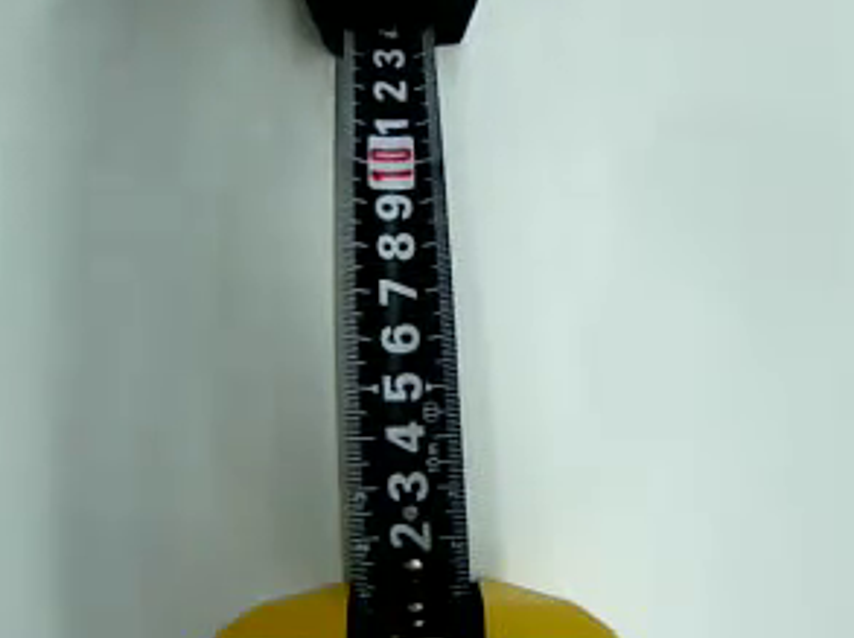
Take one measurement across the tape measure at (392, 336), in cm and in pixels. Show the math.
Real size ≈ 2.3 cm
Opposite edges: (338, 340), (455, 332)
Apparent size = sqrt((455 - 338)^2 + (340 - 332)^2) = 117 px
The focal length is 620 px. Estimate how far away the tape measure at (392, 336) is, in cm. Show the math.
Depth = focal length * real size / apparent size = 620 * 2.3 / 117 = 12.2 cm
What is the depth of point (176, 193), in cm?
15.0
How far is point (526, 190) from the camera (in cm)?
14.6
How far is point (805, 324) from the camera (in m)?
0.14
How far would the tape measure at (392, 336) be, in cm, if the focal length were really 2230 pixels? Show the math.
Depth = focal length * real size / apparent size = 2230 * 2.3 / 117 = 43.8 cm
